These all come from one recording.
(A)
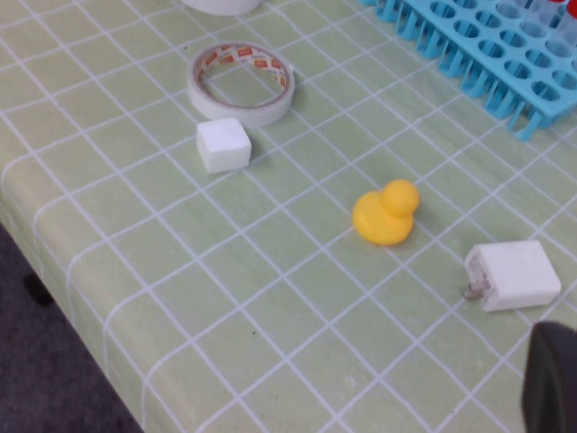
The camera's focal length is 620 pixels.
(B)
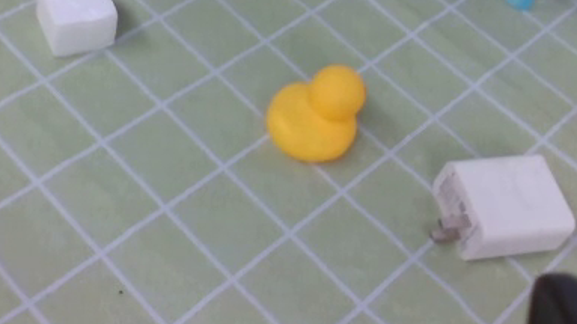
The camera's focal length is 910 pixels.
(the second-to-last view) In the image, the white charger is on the right.
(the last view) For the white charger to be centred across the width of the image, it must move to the left.
